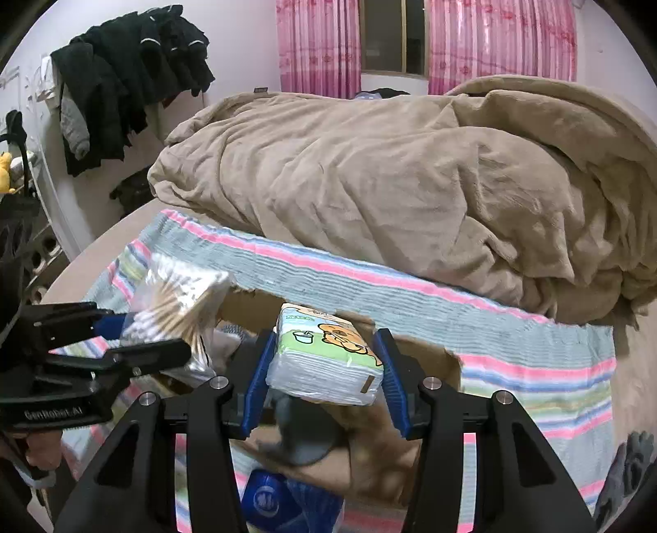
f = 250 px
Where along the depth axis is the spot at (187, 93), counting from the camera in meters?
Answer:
About 1.226m.
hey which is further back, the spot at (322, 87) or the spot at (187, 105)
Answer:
The spot at (322, 87).
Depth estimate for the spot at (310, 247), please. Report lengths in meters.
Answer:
About 0.380m.
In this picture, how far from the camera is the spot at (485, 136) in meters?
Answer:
About 0.256m.
